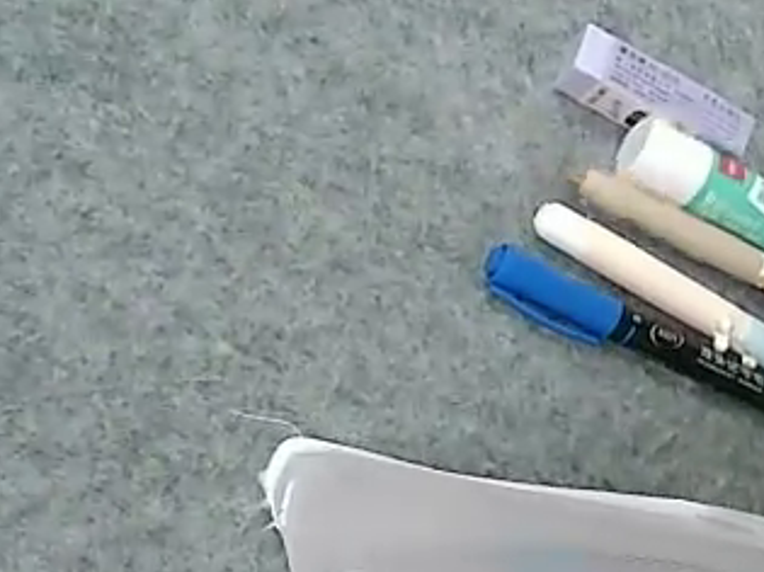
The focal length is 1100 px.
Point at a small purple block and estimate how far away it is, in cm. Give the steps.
Location: (653, 88)
Endpoints: (575, 58), (743, 148)
Apparent span = √((743 - 575)² + (148 - 58)²) = 191 px
Actual span ≈ 5.7 cm
Depth = focal length · actual span / apparent span = 1100 · 5.7 / 191 = 32.8 cm
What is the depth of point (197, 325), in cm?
26.6
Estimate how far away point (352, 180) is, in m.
0.281
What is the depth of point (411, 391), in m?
0.282
